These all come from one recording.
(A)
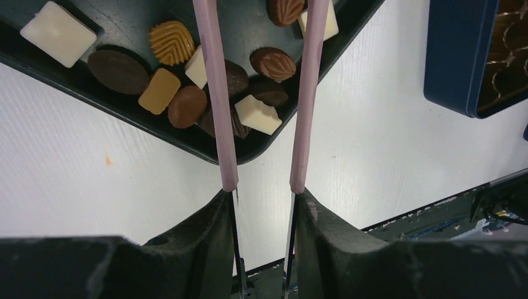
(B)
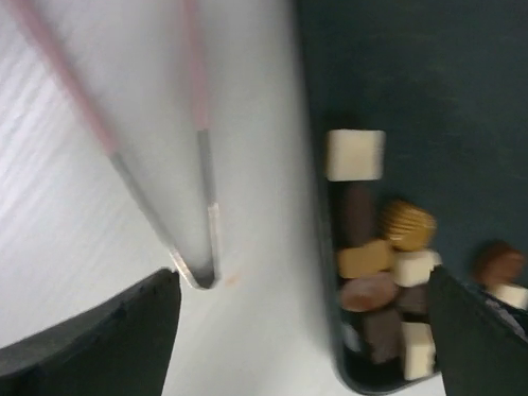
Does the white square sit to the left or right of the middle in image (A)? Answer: Left
